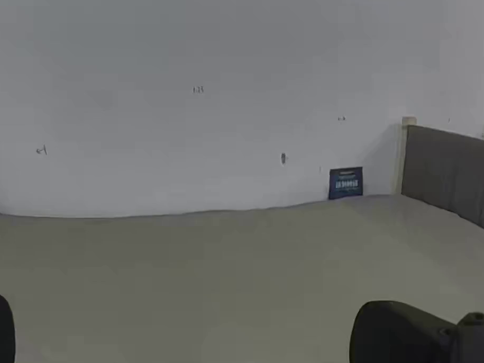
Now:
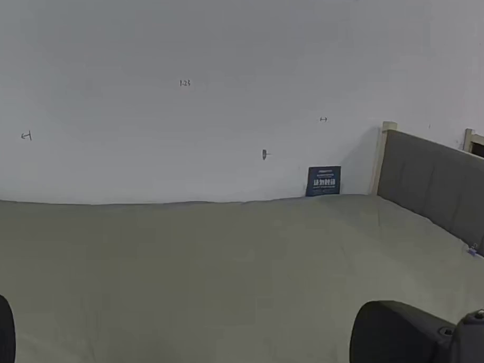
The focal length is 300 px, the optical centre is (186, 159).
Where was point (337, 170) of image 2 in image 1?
[358, 171]
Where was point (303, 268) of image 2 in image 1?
[328, 271]
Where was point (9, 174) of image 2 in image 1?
[25, 189]
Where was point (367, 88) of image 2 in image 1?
[383, 84]
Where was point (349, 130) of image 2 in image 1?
[368, 129]
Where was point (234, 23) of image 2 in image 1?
[243, 26]
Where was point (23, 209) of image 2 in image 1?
[39, 223]
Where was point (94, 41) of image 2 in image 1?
[104, 52]
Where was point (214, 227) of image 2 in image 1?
[234, 234]
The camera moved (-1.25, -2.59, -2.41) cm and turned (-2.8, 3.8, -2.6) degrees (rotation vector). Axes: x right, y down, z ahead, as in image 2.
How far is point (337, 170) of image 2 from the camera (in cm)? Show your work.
In image 1: (358, 171)
Lens distortion: too large to triangulate
Depth by eye ≈ 128.7 cm
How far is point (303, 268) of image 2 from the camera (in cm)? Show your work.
In image 1: (328, 271)
Lens distortion: too large to triangulate
Depth by eye ≈ 73.0 cm
